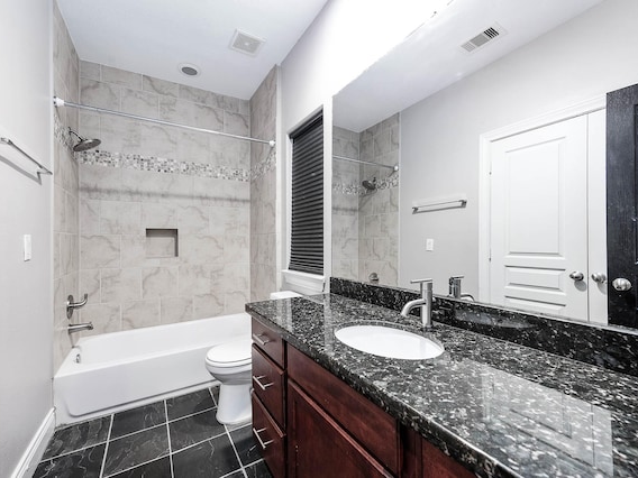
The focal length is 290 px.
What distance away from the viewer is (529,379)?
2.23ft

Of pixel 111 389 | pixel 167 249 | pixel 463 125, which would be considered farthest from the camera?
pixel 167 249

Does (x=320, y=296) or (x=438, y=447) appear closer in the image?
(x=438, y=447)

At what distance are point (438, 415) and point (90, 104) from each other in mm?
3241

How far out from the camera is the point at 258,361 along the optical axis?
4.48 ft

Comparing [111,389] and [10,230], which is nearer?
[10,230]

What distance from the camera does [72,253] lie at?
218cm

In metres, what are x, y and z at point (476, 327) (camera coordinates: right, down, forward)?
(0.55, 0.31, 1.01)

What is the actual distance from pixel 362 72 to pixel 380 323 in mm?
1304

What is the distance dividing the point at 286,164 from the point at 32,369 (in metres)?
2.00

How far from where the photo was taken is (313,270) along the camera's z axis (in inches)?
80.2

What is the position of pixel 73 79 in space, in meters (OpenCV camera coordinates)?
(-1.93, -1.26, 2.22)

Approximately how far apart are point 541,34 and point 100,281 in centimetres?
313

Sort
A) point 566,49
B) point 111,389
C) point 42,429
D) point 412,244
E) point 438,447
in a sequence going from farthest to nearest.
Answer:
point 111,389 > point 42,429 > point 412,244 > point 566,49 > point 438,447

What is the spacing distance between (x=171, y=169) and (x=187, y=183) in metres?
0.18

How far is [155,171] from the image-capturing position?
2.67 metres

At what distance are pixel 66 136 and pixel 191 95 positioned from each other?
3.83 feet

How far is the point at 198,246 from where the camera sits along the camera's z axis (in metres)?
2.87

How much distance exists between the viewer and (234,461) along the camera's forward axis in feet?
4.86

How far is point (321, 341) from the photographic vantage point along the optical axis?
0.94 meters

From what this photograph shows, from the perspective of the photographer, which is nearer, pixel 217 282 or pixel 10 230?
pixel 10 230

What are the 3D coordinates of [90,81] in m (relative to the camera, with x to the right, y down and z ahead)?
(-1.95, -1.35, 2.42)

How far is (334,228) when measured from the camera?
5.94 feet
